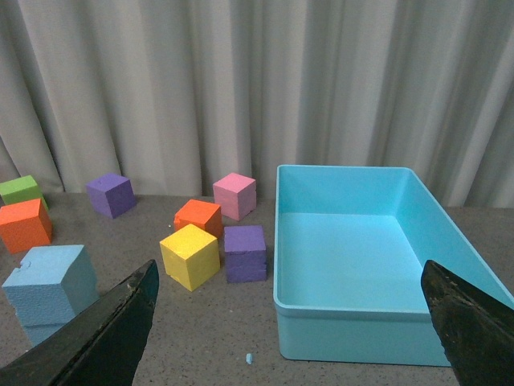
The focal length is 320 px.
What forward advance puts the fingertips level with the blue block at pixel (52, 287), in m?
0.16 m

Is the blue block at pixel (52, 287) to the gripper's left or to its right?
left

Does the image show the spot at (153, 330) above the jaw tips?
no

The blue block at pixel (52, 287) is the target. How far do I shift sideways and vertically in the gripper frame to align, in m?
left 0.22 m, down 0.17 m

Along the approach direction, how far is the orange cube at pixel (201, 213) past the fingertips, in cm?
37 cm

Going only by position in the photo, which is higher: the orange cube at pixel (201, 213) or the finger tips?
the orange cube at pixel (201, 213)

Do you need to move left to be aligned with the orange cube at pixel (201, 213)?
yes

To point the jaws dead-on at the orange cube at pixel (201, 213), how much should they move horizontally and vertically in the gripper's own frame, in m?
left 0.10 m, down 0.22 m

